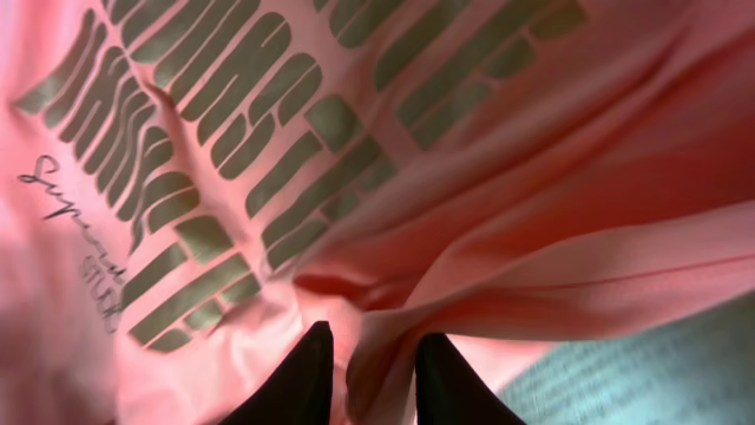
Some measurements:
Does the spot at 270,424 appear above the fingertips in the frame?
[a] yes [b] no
[b] no
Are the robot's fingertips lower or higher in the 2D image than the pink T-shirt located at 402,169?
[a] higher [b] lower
[b] lower
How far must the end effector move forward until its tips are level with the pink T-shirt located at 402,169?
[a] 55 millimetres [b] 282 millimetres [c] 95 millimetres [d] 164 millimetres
[a] 55 millimetres
